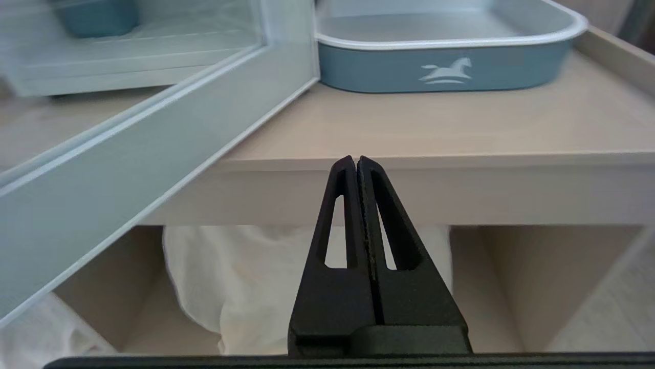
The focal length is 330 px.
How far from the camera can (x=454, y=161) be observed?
304 mm

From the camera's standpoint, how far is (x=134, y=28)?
48.2 centimetres

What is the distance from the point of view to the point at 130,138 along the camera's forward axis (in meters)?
0.21

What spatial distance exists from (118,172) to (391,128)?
9.58 inches

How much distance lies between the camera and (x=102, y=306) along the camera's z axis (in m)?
0.63

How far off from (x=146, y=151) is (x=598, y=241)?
21.05 inches

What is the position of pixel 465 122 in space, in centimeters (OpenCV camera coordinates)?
(14.2, -6.5, 34.3)

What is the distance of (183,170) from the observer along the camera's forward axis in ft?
0.82

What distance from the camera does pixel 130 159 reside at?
0.21m

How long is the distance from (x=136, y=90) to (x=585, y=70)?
58.1cm

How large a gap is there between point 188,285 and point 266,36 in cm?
49.9

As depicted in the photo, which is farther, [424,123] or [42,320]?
[42,320]

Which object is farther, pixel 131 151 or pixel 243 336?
pixel 243 336

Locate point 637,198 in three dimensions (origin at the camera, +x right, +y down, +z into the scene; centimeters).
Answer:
(30.9, 1.4, 32.8)

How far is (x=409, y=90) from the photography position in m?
0.40

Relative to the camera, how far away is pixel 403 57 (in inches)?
14.58

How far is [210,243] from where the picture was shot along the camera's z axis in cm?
56.9

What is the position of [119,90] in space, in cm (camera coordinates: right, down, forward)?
(-28.4, -12.7, 44.7)

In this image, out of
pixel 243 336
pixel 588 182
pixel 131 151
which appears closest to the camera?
pixel 131 151

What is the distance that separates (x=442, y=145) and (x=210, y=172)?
0.23m

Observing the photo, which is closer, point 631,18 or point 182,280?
point 182,280

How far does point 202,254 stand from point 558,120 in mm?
553

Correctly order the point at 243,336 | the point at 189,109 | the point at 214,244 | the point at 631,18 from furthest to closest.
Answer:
the point at 631,18, the point at 243,336, the point at 214,244, the point at 189,109
